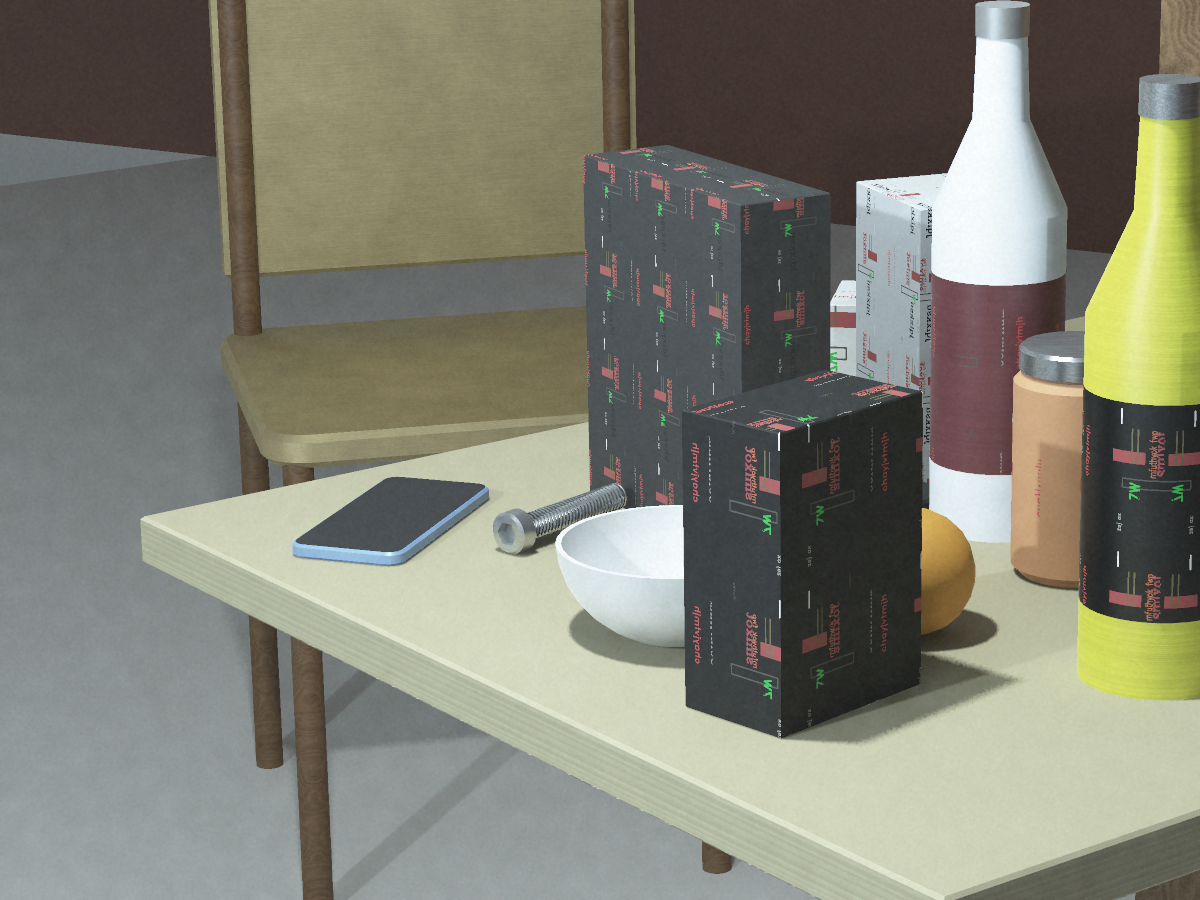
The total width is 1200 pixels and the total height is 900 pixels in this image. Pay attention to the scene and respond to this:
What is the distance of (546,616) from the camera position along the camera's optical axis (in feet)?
5.61

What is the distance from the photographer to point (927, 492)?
188.8 cm

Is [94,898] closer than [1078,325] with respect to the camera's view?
No

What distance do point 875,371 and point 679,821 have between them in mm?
529

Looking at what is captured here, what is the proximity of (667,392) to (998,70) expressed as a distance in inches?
10.27

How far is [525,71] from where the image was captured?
3175 millimetres

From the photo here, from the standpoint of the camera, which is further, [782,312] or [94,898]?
[94,898]

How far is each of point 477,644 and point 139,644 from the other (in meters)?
2.07

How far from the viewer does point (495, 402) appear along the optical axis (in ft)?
9.55

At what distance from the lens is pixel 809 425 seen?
4.926 feet

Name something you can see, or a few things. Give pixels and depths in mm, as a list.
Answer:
- bottle (990,280): 1778 mm
- bolt (553,517): 1830 mm

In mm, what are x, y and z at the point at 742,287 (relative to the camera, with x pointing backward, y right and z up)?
(-1740, 78, 88)

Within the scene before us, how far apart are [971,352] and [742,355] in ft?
0.45

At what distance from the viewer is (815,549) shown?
1.52 meters

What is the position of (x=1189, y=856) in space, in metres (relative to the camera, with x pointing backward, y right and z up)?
(-1.436, 0.265, -0.183)

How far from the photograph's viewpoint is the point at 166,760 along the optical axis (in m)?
3.33

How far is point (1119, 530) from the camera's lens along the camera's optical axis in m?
1.55

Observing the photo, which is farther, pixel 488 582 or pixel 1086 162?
pixel 1086 162
